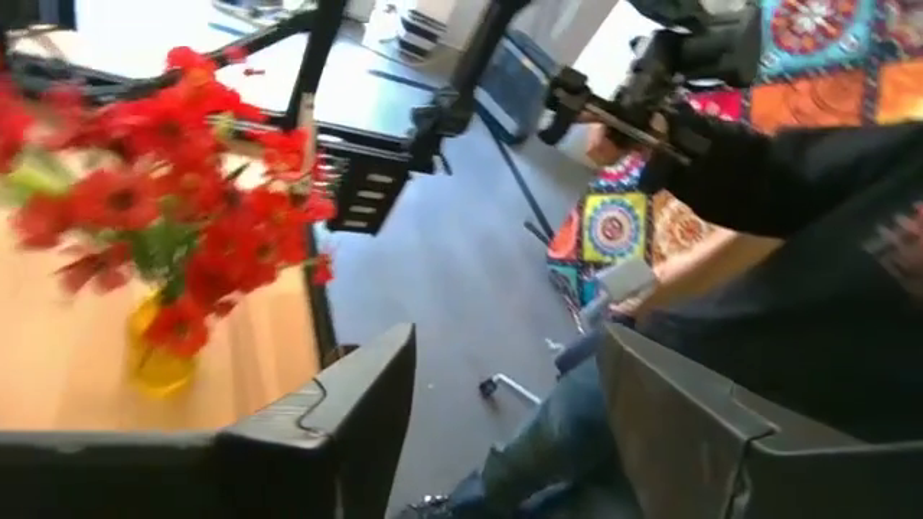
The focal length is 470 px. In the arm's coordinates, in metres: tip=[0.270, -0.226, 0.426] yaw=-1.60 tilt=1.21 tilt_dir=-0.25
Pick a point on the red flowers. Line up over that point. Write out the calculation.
Red flowers: at (159, 189)
Going straight down, the gripper lands: below the picture
Error right in the picture ≈ -0.125 m
Error up in the picture ≈ 0.133 m
Picture right, in the arm's axes = (cos(yaw), sin(yaw)) = (cos(-1.60), sin(-1.60)) = (-0.029, -1.000)
Picture up, in the arm's axes = (-sin(yaw), cos(yaw)) = (1.000, -0.029)
Move = error right · picture right + error up · picture up = -0.125 · (-0.029, -1.000) + 0.133 · (1.000, -0.029) = (0.137, 0.121) m
Goal = tip + move = (0.270, -0.226) + (0.137, 0.121) = (0.407, -0.105) m
Distance to move = √(0.137² + 0.121²) = 0.183 m
Lined up before the move (within 0.02 m)? 0.183 ≥ 0.02, so no
